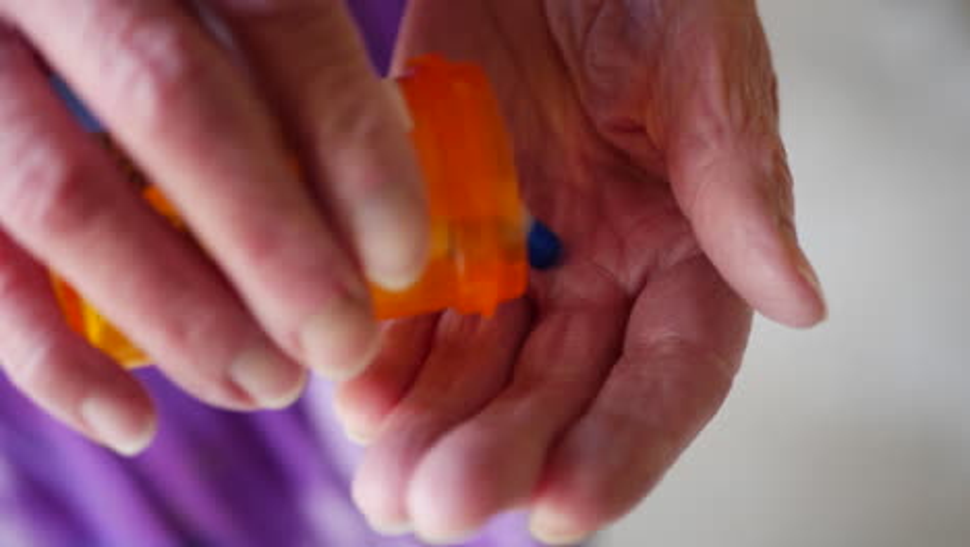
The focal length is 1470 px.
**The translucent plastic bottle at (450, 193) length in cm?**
~7.0cm

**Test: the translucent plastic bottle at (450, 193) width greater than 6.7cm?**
no

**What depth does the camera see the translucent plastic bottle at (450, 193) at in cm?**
~22.6cm

